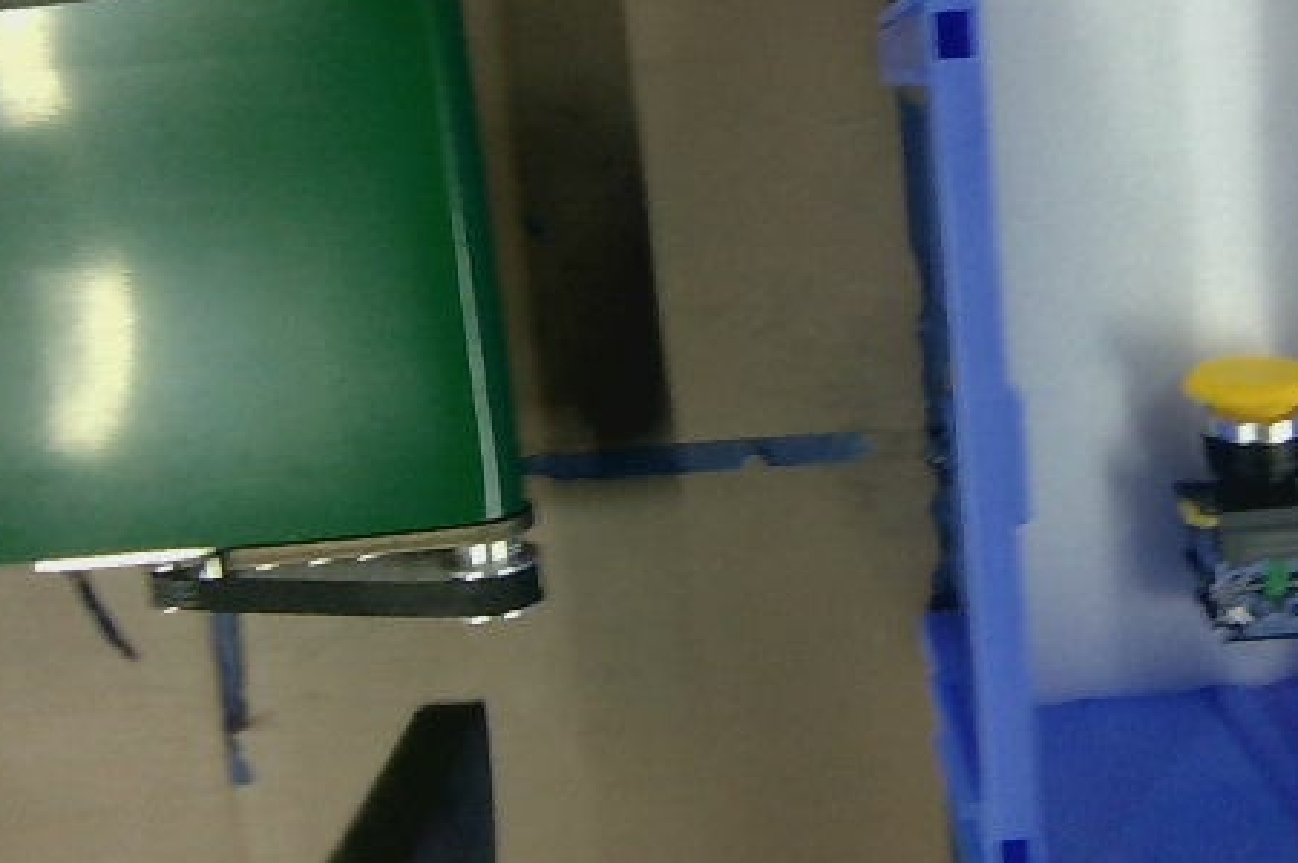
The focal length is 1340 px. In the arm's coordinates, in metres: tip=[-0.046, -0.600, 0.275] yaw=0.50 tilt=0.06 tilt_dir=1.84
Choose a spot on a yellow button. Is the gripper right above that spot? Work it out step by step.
Yellow button: pixel (1241, 389)
Going straight down, the gripper lands at: (820, 380)
Offset right in the picture ~ 0.121 m
Offset up in the picture ~ 0.002 m
Picture right, in the arm's axes = (cos(yaw), sin(yaw)) = (cos(0.50), sin(0.50)) = (0.878, 0.479)
Picture up, in the arm's axes = (-sin(yaw), cos(yaw)) = (-0.479, 0.878)
Move = offset right * picture right + offset up * picture up = 0.121 * (0.878, 0.479) + 0.002 * (-0.479, 0.878) = (0.105, 0.060) m
Goal = tip + move = (-0.046, -0.600) + (0.105, 0.060) = (0.059, -0.540) m
Distance to move = sqrt(0.105**2 + 0.060**2) = 0.121 m
Lined up (within 0.02 m)? 0.121 >= 0.02, so no
